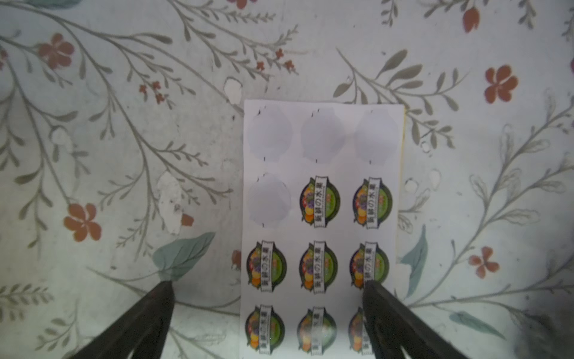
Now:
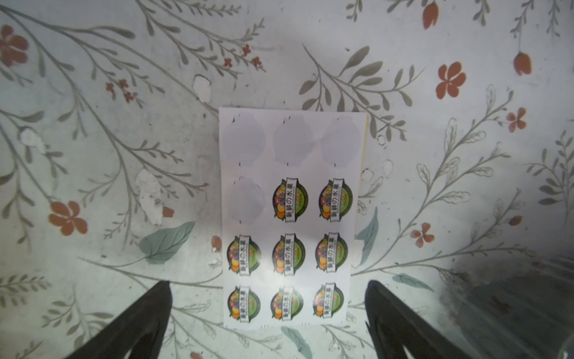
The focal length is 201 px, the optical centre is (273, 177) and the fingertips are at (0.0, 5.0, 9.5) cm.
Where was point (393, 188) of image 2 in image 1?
[443, 202]
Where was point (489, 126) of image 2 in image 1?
[552, 134]
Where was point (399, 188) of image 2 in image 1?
[450, 203]
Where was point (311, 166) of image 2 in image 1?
[343, 162]
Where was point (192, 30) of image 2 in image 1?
[227, 36]
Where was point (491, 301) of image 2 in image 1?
out of view
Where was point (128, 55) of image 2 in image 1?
[164, 59]
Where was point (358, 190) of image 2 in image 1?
[399, 196]
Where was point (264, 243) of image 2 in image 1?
[290, 251]
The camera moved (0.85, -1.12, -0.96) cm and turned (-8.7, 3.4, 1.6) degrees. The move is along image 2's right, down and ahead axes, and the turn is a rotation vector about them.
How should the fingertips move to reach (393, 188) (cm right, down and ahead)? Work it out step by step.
In image 1: (443, 202)
Lens distortion: small
Without the rotation = (443, 202) rotated by (8.7, -3.4, -1.6) degrees = (423, 167)
Parallax in x = 423 − 393 = 30 px
Pixels from centre = 423 − 273 = 150 px
Depth = (focal length × move right − pixels from centre × move ahead) / parallax = (201 × 0.85 − 150 × (-0.96)) / 30 = (170.85 − (-144)) / 30 = 314.85 / 30 = 10.5 cm
Right of the camera = (x − centre x) × depth / focal length = (393 − 273) × 10.5 / 201 = 6.3 cm
Down from the camera = (y − centre y) × depth / focal length = (188 − 177) × 10.5 / 201 = 0.6 cm
From the fingertips = (right, down, depth) − fingertips = (6.3, 0.6, 10.5) − (0.0, 5.0, 9.5) = (6.3, -4.4, 1.0) cm
Between the fingers? no
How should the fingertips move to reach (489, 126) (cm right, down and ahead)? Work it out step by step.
In image 1: (552, 134)
Lens distortion: small
Without the rotation = (552, 134) rotated by (8.7, -3.4, -1.6) degrees = (530, 98)
Parallax in x = 530 − 489 = 41 px
Pixels from centre = 530 − 273 = 257 px
Depth = (focal length × move right − pixels from centre × move ahead) / parallax = (201 × 0.85 − 257 × (-0.96)) / 41 = (170.85 − (-246.72)) / 41 = 417.57 / 41 = 10.2 cm
Right of the camera ≈ 11.0 cm
Down from the camera ≈ -2.4 cm
From the fingertips = (right, down, depth) − fingertips = (11.0, -2.4, 10.2) − (0.0, 5.0, 9.5) = (11.0, -7.4, 0.7) cm
Between the fingers? no
